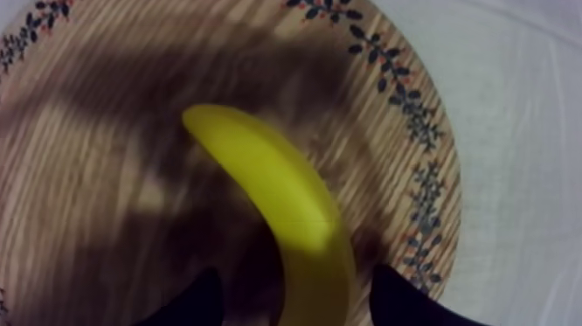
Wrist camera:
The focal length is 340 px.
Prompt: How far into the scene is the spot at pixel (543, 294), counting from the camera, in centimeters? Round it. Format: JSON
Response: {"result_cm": 21}

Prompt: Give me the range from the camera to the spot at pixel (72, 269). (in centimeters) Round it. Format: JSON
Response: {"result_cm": 16}

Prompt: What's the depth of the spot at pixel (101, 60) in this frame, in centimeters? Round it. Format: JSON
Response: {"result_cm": 16}

